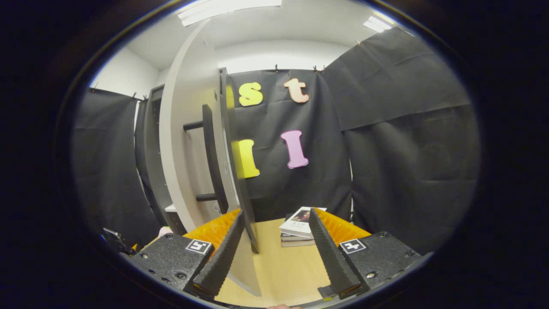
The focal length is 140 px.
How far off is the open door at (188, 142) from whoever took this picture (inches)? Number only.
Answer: 5.7
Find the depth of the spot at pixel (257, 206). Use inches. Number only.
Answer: 36.7
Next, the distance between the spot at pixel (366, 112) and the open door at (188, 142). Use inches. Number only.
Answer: 35.3
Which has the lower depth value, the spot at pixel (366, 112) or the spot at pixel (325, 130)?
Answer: spot at pixel (366, 112)
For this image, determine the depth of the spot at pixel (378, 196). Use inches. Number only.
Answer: 27.7
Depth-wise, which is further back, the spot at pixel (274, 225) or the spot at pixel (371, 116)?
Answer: spot at pixel (274, 225)
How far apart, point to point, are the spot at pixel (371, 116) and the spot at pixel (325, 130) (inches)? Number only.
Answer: 14.6
